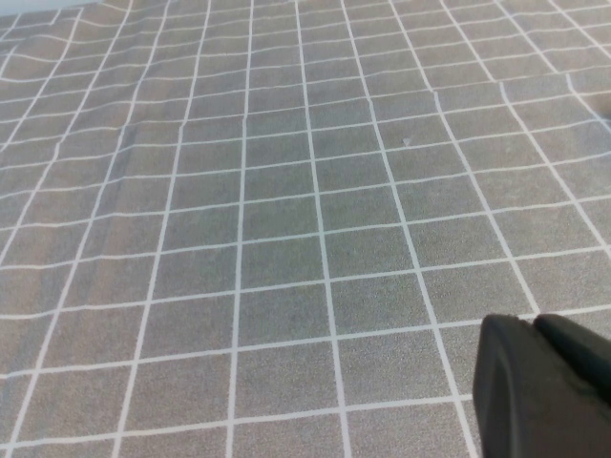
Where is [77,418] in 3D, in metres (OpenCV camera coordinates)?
(-0.107, 0.085, 0.280)

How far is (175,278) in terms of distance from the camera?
1.137 ft

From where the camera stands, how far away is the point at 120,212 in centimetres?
40.3

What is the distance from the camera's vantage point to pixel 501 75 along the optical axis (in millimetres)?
499

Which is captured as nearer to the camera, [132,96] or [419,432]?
[419,432]

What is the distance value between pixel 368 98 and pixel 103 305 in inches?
11.02

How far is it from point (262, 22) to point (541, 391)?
2.037ft

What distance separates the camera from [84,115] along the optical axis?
0.520m

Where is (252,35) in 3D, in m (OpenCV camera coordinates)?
(-0.052, -0.218, 0.615)

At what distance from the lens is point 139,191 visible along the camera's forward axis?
41.7 centimetres

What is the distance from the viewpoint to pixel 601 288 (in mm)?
312

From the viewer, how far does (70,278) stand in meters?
0.357

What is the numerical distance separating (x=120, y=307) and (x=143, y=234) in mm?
65

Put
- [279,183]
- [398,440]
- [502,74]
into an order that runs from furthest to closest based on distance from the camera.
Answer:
[502,74]
[279,183]
[398,440]

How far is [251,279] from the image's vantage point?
34.0cm

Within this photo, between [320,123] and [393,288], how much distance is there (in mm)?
191

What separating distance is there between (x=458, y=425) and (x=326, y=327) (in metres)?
0.083

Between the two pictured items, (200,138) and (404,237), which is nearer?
(404,237)

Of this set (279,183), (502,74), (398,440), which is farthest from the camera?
(502,74)

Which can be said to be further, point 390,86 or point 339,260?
point 390,86

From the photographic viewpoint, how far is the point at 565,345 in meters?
0.097

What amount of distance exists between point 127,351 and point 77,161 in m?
0.215

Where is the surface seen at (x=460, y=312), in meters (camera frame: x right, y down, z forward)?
(0.084, 0.037, 0.307)
